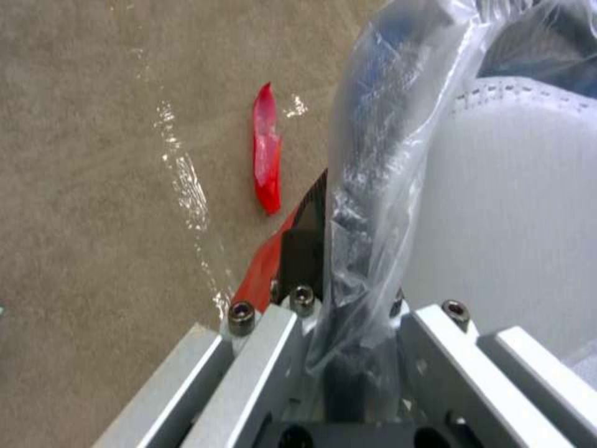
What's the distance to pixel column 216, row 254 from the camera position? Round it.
0.50 m.
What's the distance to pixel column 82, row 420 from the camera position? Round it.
0.38 m.
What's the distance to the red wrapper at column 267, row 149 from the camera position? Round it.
0.56 m.
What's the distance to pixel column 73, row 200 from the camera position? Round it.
0.46 m.
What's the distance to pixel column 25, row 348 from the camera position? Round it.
0.38 m.
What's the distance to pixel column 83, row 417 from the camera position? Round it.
0.38 m.
